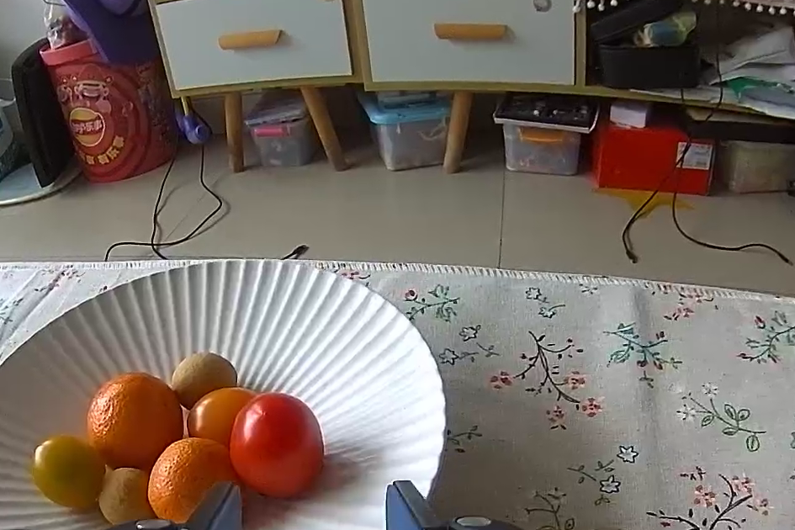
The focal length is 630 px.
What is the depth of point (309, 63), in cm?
103.4
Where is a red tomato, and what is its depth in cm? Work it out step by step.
Pixel: (276, 448)
Edge pixels: (268, 495), (287, 395)
Size in pixels = √((287 − 268)² + (495 − 395)²) = 102 px
True size ≈ 3.6 cm
Depth = focal length × true size ÷ size in pixels = 630 × 3.6 ÷ 102 = 22.2 cm
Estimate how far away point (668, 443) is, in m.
0.236
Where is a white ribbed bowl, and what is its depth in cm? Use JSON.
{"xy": [304, 331], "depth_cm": 28.2}
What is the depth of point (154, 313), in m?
0.305
